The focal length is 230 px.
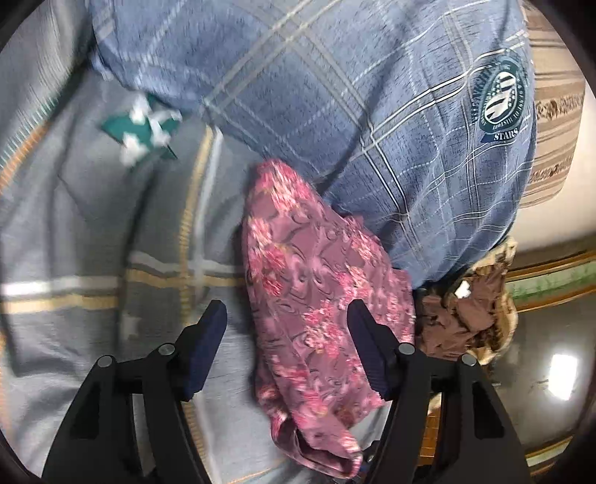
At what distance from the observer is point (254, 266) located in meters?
0.167

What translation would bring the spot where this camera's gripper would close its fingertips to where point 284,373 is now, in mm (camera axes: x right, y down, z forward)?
(-2, 54, 7)

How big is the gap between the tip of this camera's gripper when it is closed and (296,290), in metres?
0.058

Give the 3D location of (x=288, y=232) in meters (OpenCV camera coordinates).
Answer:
(0.001, -0.010, 0.198)

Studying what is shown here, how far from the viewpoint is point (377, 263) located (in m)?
0.319

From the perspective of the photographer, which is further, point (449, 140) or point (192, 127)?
point (449, 140)

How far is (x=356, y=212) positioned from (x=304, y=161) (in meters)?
0.129

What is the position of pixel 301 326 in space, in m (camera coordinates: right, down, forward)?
(0.012, 0.068, 0.179)

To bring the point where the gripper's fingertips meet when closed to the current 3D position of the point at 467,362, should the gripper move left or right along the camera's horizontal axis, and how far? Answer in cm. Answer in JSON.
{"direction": "right", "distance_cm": 6.5}

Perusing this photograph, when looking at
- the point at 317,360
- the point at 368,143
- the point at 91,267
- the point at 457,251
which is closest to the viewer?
the point at 91,267

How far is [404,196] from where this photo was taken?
0.964 feet

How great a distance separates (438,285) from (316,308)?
648 millimetres

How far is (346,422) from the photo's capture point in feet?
0.637

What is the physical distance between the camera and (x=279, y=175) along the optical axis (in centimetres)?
19.6

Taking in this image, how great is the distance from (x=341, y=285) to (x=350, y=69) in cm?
21.1

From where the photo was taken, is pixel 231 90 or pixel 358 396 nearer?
pixel 231 90

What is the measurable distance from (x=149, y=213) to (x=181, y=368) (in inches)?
3.93

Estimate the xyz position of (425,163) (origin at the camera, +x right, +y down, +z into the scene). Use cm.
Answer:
(18.1, -10.4, 24.5)

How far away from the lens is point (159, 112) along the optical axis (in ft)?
0.460

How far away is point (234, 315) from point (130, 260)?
0.081m

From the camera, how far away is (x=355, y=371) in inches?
8.39

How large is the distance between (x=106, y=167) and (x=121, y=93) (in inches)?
2.82

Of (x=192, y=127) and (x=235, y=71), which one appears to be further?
(x=192, y=127)

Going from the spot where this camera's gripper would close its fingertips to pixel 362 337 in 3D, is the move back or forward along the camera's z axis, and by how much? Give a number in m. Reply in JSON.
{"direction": "back", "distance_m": 0.042}

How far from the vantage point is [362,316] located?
93 mm

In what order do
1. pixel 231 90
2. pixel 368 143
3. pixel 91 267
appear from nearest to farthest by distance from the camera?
pixel 91 267 < pixel 231 90 < pixel 368 143

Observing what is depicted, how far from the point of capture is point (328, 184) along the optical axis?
267mm
